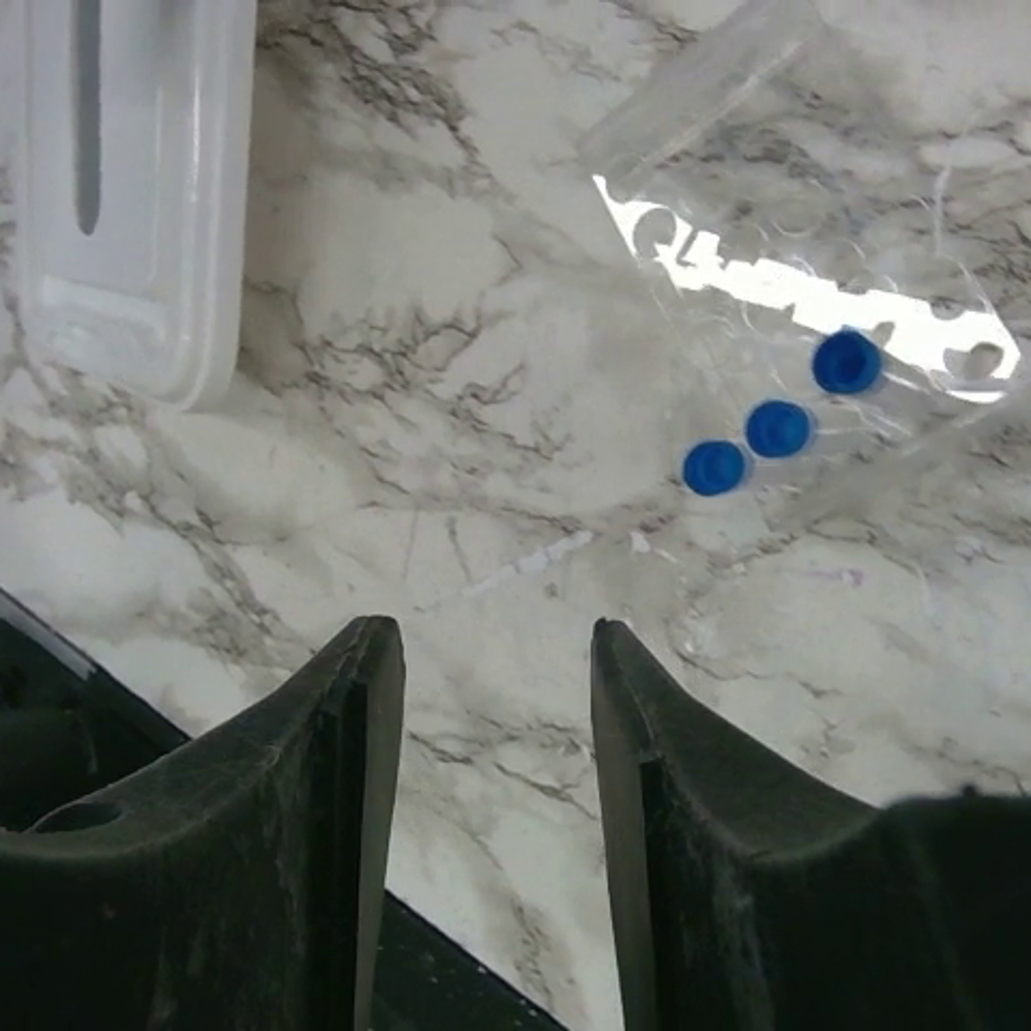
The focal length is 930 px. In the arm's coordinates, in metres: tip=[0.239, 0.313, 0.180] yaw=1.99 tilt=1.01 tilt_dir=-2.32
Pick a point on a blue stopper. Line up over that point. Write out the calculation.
Blue stopper: pixel (778, 430)
Going straight down, the gripper lands at: (792, 588)
Offset right in the image ≈ 0.022 m
Offset up in the image ≈ 0.039 m
Image right, in the arm's axes = (cos(yaw), sin(yaw)) = (cos(1.99), sin(1.99)) = (-0.407, 0.913)
Image up, in the arm's axes = (-sin(yaw), cos(yaw)) = (-0.913, -0.407)
Move = offset right × image right + offset up × image up = 0.022 × (-0.407, 0.913) + 0.039 × (-0.913, -0.407) = (-0.045, 0.004) m
Target = tip + move = (0.239, 0.313) + (-0.045, 0.004) = (0.194, 0.317) m
Length of the move = √((-0.045)² + 0.004²) = 0.045 m
Lined up to begin with (within 0.02 m)? 0.045 ≥ 0.02, so no
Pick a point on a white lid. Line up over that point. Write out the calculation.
White lid: pixel (138, 63)
Going straight down, the gripper lands at: (792, 588)
Offset right in the image ≈ -0.213 m
Offset up in the image ≈ 0.191 m
Image right, in the arm's axes = (cos(yaw), sin(yaw)) = (cos(1.99), sin(1.99)) = (-0.407, 0.913)
Image up, in the arm's axes = (-sin(yaw), cos(yaw)) = (-0.913, -0.407)
Move = offset right × image right + offset up × image up = -0.213 × (-0.407, 0.913) + 0.191 × (-0.913, -0.407) = (-0.088, -0.272) m
Target = tip + move = (0.239, 0.313) + (-0.088, -0.272) = (0.151, 0.041) m
Length of the move = √((-0.088)² + (-0.272)²) = 0.286 m
Lined up to begin with (within 0.02 m)? 0.286 ≥ 0.02, so no
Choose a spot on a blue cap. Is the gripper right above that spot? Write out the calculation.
Blue cap: pixel (847, 359)
Going straight down, the gripper lands at: (792, 588)
Offset right in the image ≈ 0.037 m
Offset up in the image ≈ 0.054 m
Image right, in the arm's axes = (cos(yaw), sin(yaw)) = (cos(1.99), sin(1.99)) = (-0.407, 0.913)
Image up, in the arm's axes = (-sin(yaw), cos(yaw)) = (-0.913, -0.407)
Move = offset right × image right + offset up × image up = 0.037 × (-0.407, 0.913) + 0.054 × (-0.913, -0.407) = (-0.064, 0.012) m
Target = tip + move = (0.239, 0.313) + (-0.064, 0.012) = (0.175, 0.325) m
Length of the move = √((-0.064)² + 0.012²) = 0.065 m
Lined up (within 0.02 m)? 0.065 ≥ 0.02, so no
